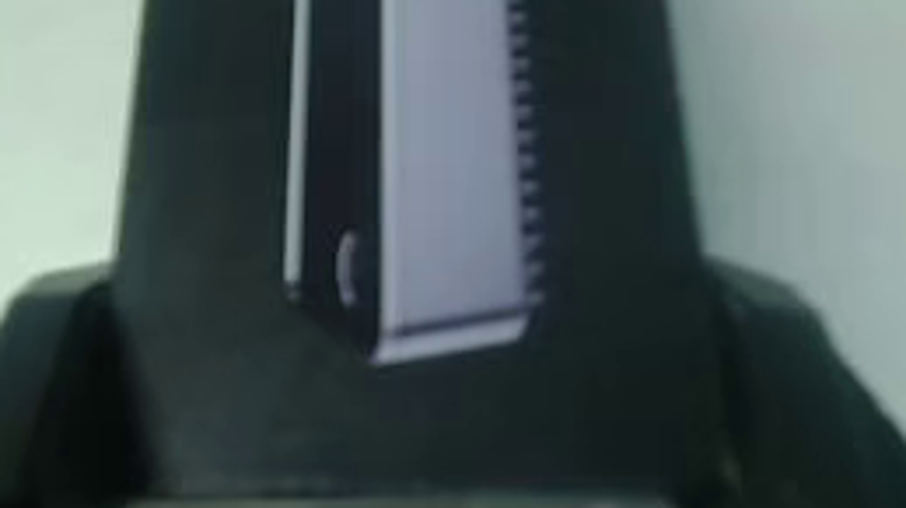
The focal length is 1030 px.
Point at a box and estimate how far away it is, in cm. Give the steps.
Position in the image: (411, 268)
Edge pixels: (143, 65), (671, 60)
Apparent size = √((671 − 143)² + (65 − 60)²) = 528 px
True size ≈ 5.5 cm
Depth = focal length × true size ÷ apparent size = 1030 × 5.5 ÷ 528 = 10.7 cm
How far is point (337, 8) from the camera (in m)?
0.109
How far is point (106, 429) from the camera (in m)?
0.094
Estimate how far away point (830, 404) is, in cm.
8.6
